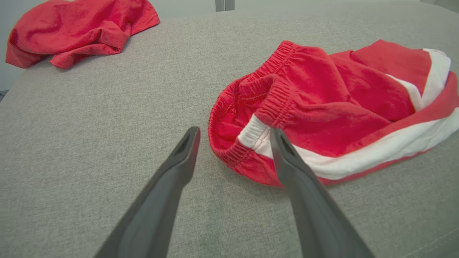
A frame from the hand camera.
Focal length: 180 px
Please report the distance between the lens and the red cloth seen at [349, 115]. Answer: 12.9 cm.
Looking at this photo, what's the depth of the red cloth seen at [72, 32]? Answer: 27.2 cm.
